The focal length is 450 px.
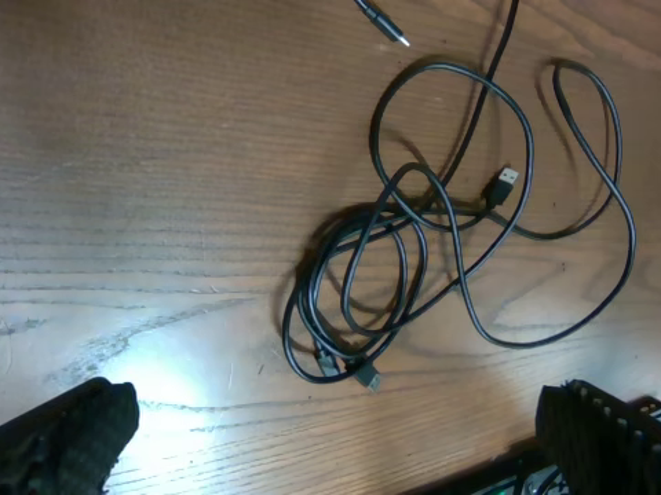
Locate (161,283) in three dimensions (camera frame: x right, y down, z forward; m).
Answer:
(-0.090, 0.020, 0.241)

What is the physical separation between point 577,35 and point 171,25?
306 millimetres

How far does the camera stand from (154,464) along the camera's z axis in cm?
26.5

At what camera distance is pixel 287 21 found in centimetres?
23.7

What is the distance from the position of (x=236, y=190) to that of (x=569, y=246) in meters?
0.320

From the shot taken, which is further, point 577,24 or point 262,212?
point 577,24

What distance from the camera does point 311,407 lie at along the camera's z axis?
0.312 metres

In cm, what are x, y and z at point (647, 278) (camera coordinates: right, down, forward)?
(36.3, 3.5, 50.0)

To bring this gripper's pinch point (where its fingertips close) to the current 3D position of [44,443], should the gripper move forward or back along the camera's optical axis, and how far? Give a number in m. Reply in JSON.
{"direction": "back", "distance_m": 0.022}

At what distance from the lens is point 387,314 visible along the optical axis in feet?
1.060

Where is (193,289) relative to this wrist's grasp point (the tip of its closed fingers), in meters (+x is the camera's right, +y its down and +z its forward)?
(-0.077, -0.010, 0.155)

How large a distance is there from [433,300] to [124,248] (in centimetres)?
21.7

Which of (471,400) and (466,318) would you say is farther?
(471,400)

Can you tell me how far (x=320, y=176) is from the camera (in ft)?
0.884

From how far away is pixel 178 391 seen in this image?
0.261 metres

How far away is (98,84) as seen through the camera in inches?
8.03

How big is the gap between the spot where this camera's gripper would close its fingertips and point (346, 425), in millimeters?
257

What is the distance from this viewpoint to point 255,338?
27.6 centimetres

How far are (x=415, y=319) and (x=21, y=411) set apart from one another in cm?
24.8

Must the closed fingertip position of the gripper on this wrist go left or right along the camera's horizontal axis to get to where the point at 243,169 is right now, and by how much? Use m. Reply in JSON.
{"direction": "left", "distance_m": 0.049}

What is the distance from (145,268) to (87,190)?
1.88 inches

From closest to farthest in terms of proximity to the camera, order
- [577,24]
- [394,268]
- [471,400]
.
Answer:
[394,268], [577,24], [471,400]

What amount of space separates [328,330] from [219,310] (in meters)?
0.077

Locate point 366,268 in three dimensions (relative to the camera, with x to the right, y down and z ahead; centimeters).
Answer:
(2.5, 1.4, 30.4)

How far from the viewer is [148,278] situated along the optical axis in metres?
0.236

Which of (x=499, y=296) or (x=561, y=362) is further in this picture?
(x=561, y=362)

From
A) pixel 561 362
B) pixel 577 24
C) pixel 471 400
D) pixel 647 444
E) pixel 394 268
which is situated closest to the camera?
pixel 647 444
